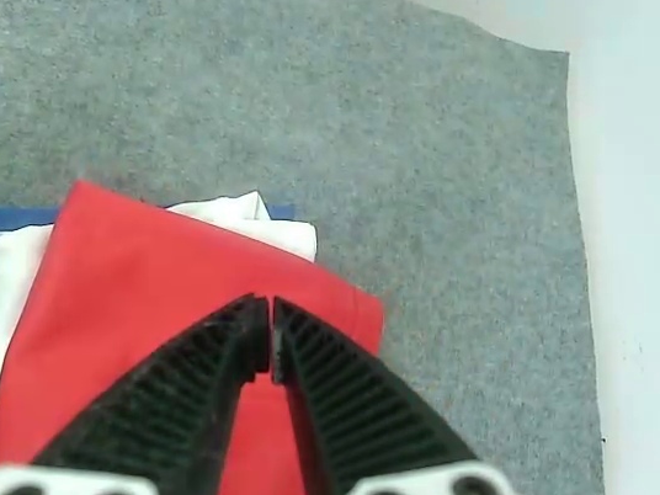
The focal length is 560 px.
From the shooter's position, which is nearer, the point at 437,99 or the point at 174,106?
the point at 174,106

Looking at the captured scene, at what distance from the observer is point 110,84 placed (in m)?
0.34

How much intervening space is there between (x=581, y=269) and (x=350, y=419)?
442 mm

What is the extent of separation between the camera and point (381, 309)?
0.33 m

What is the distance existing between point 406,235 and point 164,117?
0.620 ft

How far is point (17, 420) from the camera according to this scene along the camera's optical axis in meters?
0.23

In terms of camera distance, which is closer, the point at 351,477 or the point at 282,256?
the point at 351,477

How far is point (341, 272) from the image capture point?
383 millimetres

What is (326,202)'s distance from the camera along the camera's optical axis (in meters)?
0.39

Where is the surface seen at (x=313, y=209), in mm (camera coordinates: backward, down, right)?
(-382, -26, -11)

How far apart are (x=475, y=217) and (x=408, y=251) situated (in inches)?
2.87

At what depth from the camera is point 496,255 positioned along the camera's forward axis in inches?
17.56

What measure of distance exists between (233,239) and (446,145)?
0.734ft

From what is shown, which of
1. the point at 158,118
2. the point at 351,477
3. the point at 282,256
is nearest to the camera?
the point at 351,477

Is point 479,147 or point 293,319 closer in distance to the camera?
point 293,319

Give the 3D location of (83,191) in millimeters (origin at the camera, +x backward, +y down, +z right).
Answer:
(-268, -27, -121)

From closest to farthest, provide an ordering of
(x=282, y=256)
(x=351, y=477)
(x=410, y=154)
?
(x=351, y=477) → (x=282, y=256) → (x=410, y=154)

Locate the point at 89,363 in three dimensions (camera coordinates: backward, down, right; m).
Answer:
(-0.252, 0.053, -0.110)

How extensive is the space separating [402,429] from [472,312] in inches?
13.62

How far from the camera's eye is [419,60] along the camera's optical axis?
0.45 m

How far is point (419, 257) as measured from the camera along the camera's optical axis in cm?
41.3

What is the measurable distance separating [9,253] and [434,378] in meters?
0.28

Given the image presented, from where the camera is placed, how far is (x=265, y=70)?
0.39 metres
